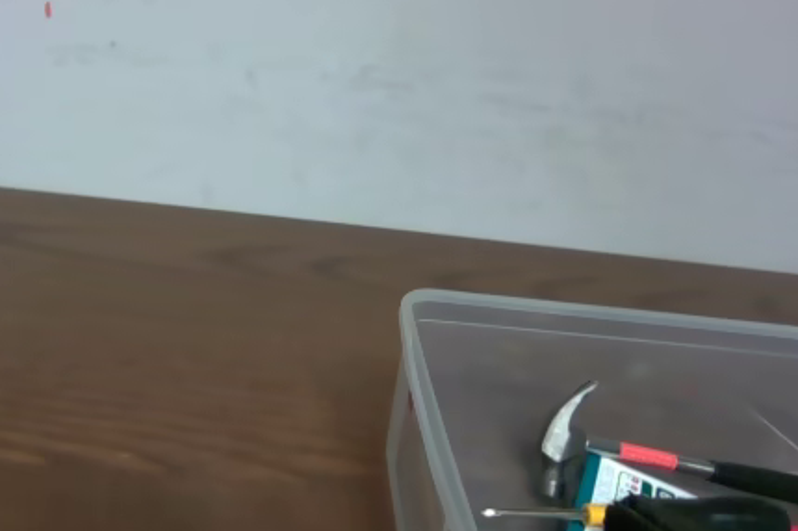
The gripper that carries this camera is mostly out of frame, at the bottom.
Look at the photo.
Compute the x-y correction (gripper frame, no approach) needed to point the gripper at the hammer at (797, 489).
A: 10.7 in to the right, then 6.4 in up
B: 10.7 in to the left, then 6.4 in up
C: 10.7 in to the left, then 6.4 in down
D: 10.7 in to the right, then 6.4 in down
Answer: D
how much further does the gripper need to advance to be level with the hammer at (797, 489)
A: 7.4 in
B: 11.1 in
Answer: A
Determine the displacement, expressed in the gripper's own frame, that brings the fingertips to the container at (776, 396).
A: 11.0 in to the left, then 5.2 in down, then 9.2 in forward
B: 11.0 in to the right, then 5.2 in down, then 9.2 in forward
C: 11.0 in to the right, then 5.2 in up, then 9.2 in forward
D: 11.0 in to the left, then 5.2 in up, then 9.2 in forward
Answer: B
